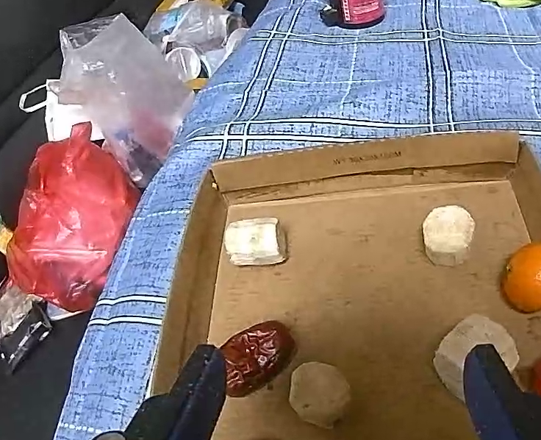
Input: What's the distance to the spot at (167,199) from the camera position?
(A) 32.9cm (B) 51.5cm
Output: (A)
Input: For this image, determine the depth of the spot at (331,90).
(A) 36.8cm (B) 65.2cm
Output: (A)
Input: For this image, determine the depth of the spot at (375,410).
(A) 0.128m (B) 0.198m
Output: (B)
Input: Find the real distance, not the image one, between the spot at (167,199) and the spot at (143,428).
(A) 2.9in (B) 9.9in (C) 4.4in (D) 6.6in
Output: (B)
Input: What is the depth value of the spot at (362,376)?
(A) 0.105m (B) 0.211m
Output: (B)
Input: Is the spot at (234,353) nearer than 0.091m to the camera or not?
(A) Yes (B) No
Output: (B)
